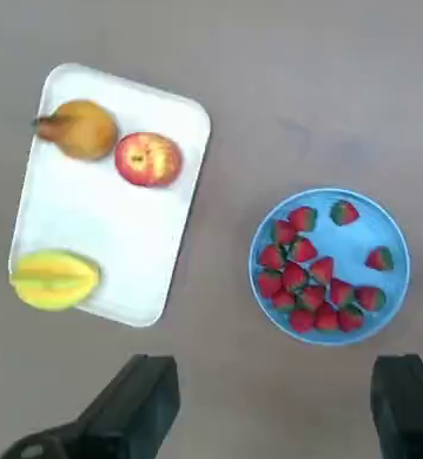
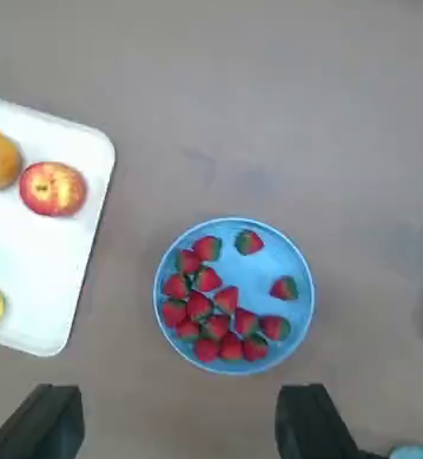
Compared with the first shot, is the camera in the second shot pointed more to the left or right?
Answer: right
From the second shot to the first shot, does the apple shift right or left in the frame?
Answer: right
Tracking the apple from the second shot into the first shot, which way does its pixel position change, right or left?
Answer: right
